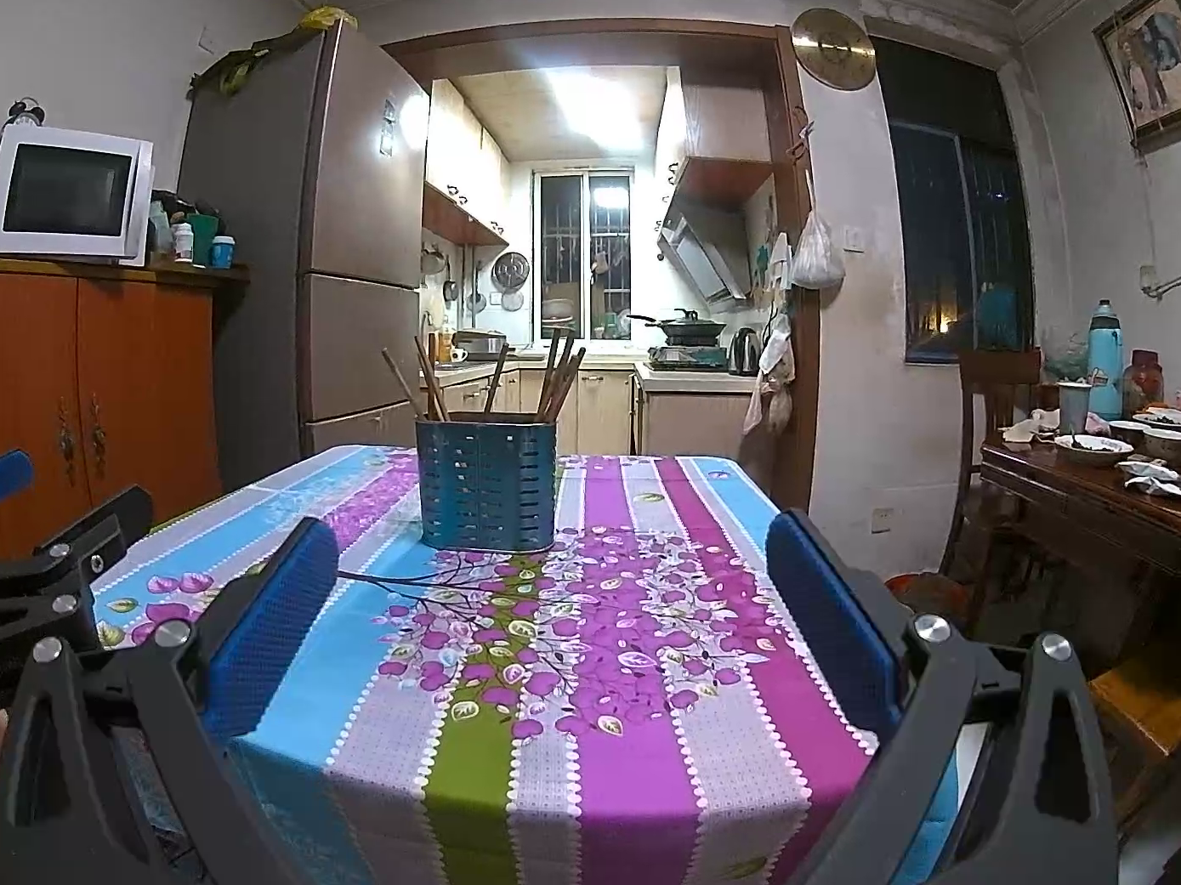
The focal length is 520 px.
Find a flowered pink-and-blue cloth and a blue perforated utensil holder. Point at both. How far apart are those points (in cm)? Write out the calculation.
Flowered pink-and-blue cloth: pixel (609, 717), depth: about 27.5 cm
Blue perforated utensil holder: pixel (486, 479), depth: about 52.9 cm
Offset across the image: about 14.9 cm
Depth offset = 52.9 - 27.5 = 25.4 cm
Straight-line distance = sqrt(offset across the image^2 + depth offset^2) = sqrt(14.9^2 + 25.4^2) = 29.4 cm
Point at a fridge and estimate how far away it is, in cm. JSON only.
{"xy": [306, 160], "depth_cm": 110.3}
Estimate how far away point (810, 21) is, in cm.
147.1
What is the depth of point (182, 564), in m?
0.42
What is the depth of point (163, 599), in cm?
34.7
